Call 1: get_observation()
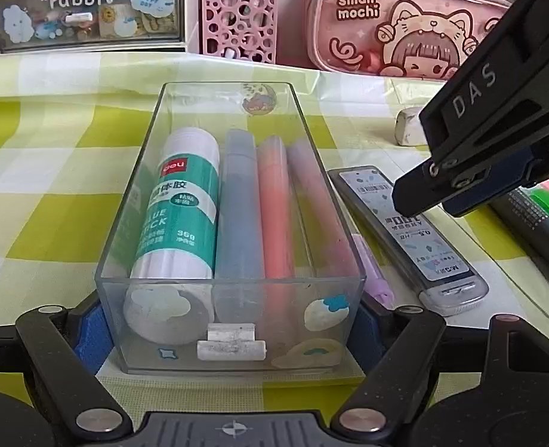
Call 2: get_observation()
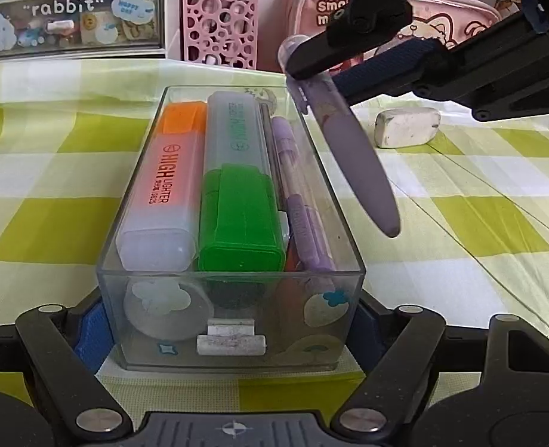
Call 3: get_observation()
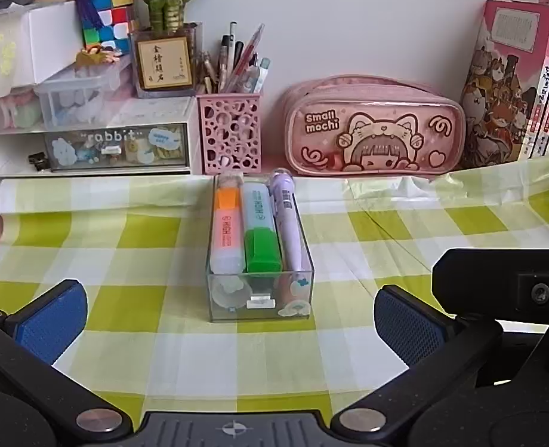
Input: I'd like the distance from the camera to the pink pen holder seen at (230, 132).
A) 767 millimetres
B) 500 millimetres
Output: B)
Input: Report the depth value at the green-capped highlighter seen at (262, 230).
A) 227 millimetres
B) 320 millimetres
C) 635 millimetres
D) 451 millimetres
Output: B)
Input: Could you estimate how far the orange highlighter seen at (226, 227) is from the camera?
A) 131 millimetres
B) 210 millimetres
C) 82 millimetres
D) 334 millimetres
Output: D)
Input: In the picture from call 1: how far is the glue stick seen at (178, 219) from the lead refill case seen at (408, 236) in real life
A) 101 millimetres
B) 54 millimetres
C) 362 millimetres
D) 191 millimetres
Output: A)
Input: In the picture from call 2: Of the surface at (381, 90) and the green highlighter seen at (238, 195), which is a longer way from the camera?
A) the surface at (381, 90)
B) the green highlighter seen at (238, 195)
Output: A)
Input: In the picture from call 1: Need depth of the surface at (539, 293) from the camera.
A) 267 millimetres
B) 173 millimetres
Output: B)
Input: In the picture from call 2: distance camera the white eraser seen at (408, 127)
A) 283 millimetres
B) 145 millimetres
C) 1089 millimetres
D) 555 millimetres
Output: A)
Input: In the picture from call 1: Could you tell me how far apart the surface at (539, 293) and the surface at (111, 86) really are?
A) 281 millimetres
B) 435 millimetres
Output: A)
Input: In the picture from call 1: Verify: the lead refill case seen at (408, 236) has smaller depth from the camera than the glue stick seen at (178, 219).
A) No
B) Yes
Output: A)
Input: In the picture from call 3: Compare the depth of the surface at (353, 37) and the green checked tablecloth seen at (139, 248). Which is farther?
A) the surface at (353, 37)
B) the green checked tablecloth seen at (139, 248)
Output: A)
